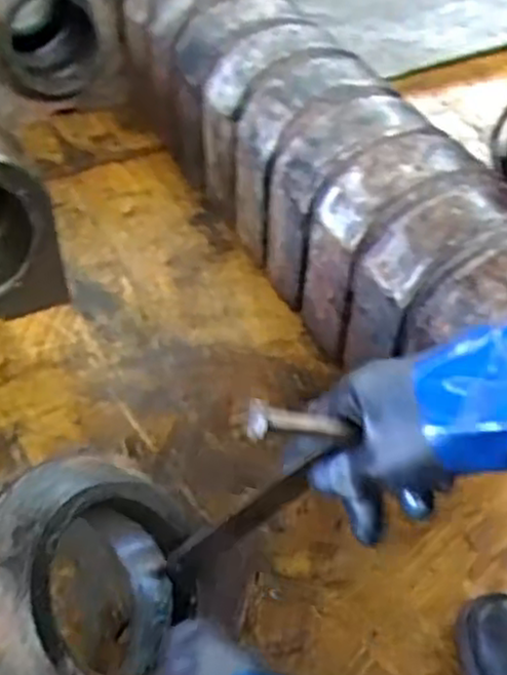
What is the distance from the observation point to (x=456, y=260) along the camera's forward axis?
2.555 ft

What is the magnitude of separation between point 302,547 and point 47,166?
82.1cm

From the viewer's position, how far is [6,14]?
1309 millimetres

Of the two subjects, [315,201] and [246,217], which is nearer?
[315,201]

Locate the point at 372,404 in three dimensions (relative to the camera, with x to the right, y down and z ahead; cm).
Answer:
(6.4, 3.6, 41.8)

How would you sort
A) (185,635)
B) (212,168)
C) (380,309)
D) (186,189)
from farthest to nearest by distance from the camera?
(186,189), (212,168), (380,309), (185,635)

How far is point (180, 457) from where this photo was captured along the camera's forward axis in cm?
85.8

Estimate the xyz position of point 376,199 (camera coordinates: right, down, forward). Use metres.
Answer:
(0.135, -0.150, 0.865)

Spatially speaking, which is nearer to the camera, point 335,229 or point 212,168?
point 335,229

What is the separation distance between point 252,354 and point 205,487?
0.754 ft

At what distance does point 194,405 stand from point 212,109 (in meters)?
0.43

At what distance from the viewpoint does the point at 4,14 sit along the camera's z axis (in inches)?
51.49

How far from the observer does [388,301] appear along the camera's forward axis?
824mm

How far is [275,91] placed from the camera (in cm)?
102.4

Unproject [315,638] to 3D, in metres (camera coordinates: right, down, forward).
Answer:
(0.058, 0.284, 0.709)

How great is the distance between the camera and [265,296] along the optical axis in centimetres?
107.2

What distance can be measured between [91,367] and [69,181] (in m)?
0.44

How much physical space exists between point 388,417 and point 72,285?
2.477 ft

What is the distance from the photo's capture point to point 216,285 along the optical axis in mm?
1091

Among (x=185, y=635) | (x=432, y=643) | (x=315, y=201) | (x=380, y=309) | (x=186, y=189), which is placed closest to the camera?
(x=185, y=635)

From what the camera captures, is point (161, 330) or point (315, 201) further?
point (161, 330)

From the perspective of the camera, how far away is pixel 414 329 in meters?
0.80

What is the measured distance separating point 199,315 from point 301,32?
1.375 feet
